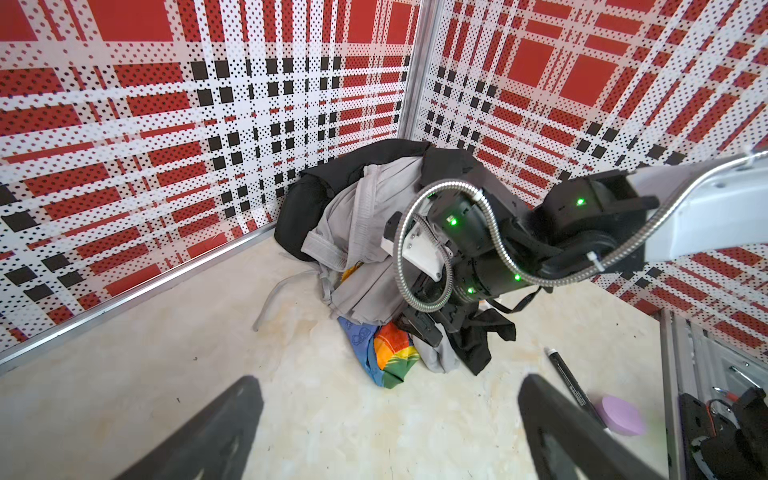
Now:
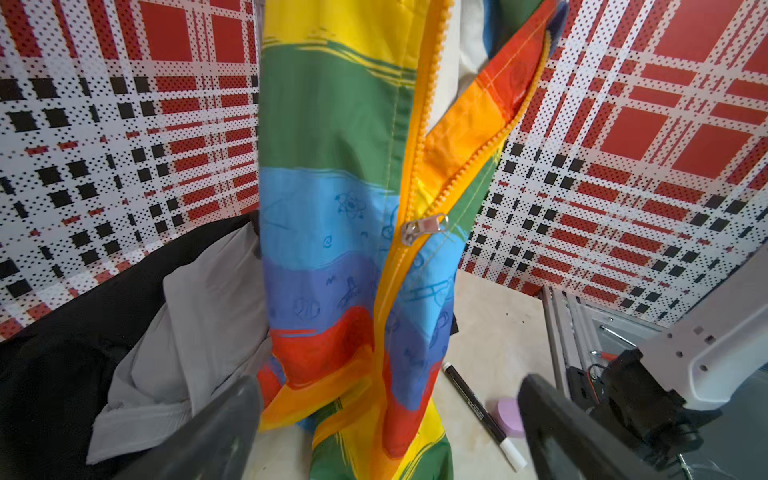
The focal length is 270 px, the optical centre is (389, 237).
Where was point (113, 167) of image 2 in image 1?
[306, 127]
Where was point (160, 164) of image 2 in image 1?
[331, 128]
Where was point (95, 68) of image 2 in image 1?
[315, 49]
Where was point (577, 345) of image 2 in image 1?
[696, 376]
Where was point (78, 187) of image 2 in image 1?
[286, 140]
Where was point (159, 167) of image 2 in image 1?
[330, 130]
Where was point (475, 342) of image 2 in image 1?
[580, 340]
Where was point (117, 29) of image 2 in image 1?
[334, 18]
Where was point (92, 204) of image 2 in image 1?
[289, 153]
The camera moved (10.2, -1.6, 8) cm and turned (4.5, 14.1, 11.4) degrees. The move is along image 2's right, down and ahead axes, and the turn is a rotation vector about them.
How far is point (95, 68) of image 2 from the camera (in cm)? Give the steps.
Match in image 1: (315, 49)
Lens distortion: small, but non-square pixels can throw off triangulation
Estimated depth: about 36.9 cm
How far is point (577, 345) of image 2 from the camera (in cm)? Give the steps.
Match in image 1: (696, 376)
Lens distortion: small, but non-square pixels can throw off triangulation
Estimated depth: about 51.9 cm
